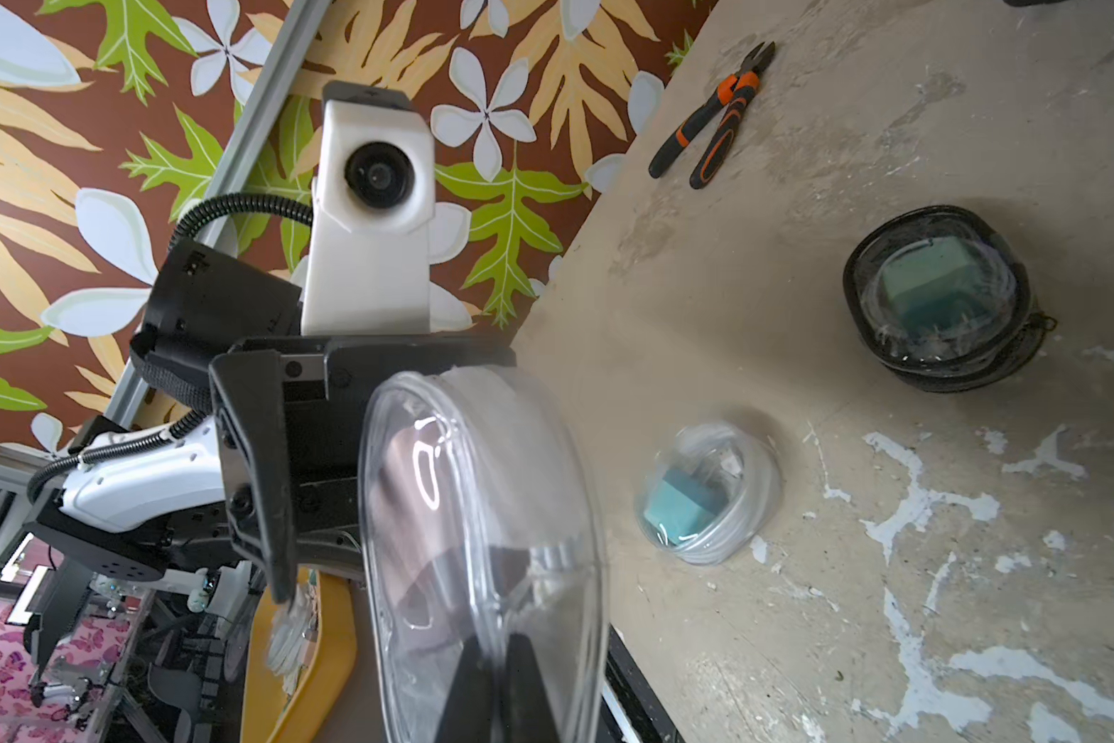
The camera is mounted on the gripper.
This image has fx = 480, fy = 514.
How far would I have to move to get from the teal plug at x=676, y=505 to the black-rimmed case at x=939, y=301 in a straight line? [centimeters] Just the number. 19.3
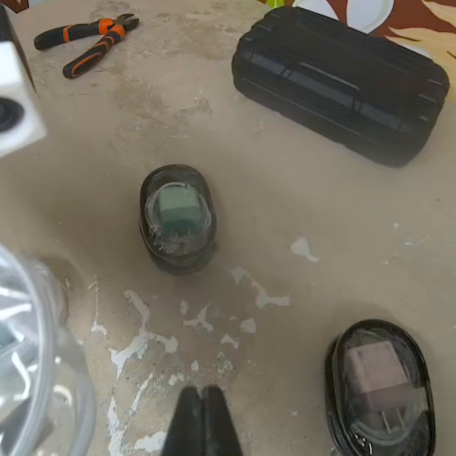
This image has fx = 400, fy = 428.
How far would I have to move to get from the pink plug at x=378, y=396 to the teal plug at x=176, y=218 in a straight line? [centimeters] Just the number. 22.0
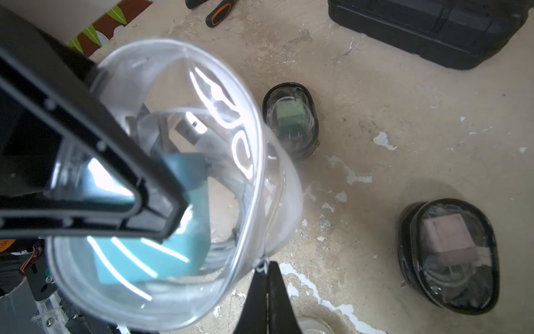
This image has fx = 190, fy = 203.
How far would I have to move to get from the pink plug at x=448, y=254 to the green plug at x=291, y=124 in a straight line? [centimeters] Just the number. 21.6
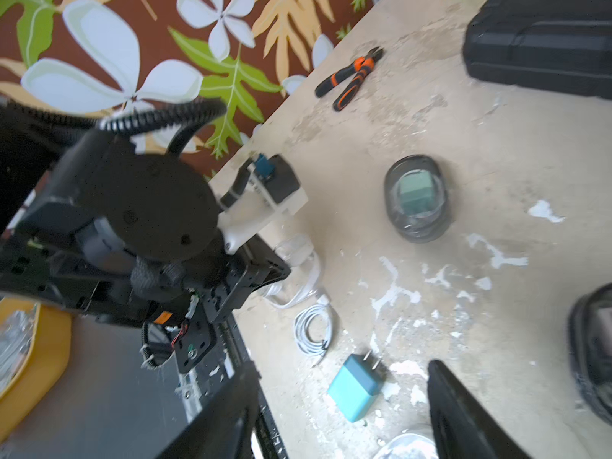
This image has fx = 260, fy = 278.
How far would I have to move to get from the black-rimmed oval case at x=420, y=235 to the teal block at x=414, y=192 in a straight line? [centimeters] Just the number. 4.9
